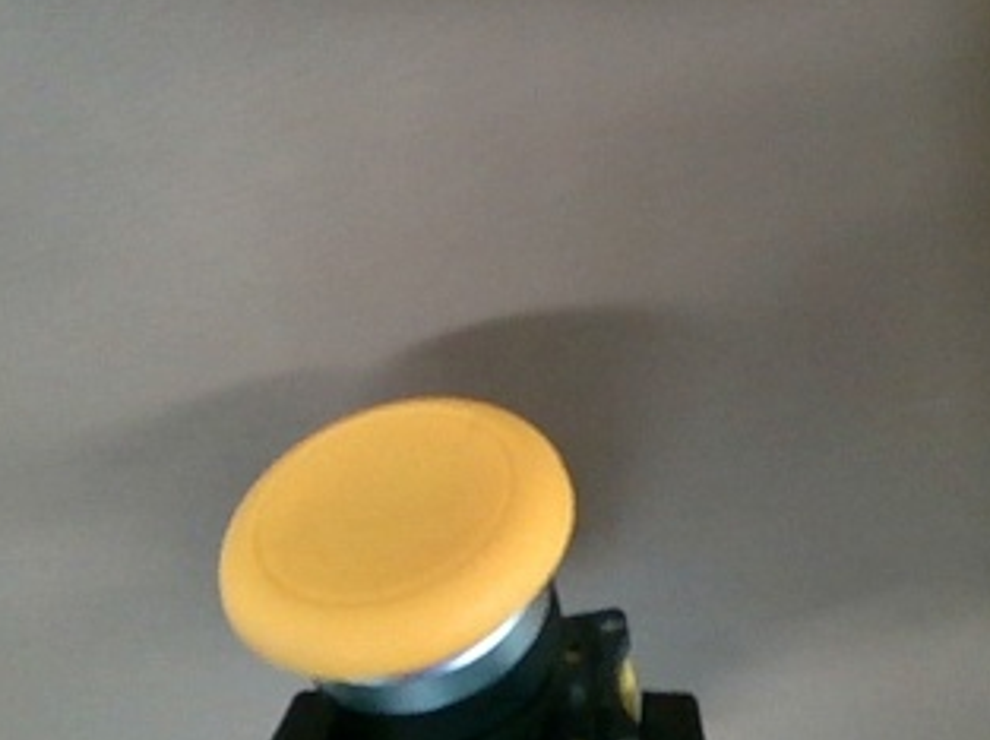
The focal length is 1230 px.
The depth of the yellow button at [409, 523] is 14.3 centimetres.
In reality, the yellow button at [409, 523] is 4.3 centimetres wide.
